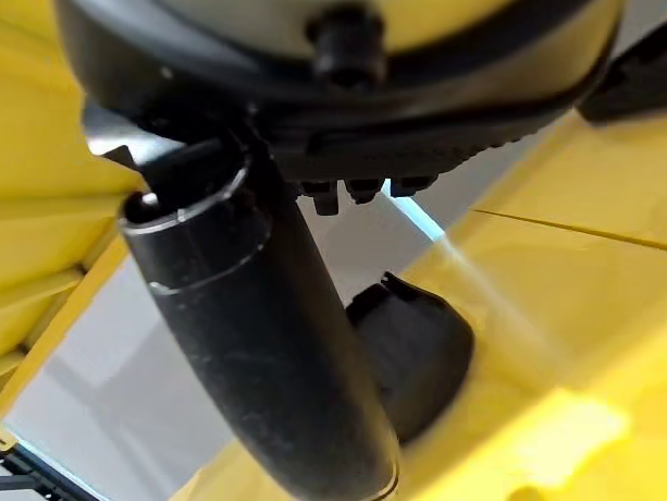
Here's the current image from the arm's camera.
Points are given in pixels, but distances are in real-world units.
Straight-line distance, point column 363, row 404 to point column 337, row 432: 0.9 cm.
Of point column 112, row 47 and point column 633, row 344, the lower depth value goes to point column 112, row 47.
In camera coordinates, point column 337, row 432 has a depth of 7.3 cm.
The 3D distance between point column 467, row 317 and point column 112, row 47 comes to 28.9 cm.
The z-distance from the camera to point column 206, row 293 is 5.7 cm.
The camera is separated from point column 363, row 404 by 7.6 cm.
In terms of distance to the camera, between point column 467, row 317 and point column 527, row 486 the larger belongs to point column 467, row 317.
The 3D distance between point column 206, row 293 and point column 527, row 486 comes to 16.8 cm.
